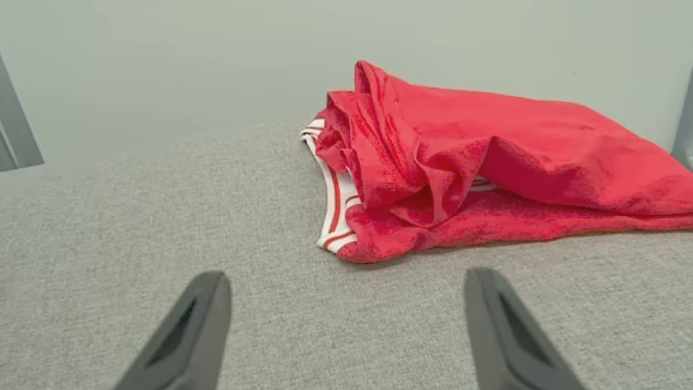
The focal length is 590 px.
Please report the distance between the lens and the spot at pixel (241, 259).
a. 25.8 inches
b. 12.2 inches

b.

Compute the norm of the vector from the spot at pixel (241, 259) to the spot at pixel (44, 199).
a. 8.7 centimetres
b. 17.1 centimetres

b.

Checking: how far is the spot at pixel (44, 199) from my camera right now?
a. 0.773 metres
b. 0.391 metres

b.

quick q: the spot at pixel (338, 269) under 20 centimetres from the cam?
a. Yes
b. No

b.

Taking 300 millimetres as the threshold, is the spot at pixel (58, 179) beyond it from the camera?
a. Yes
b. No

a.

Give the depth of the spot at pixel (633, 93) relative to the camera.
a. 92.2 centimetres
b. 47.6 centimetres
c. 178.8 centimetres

a.

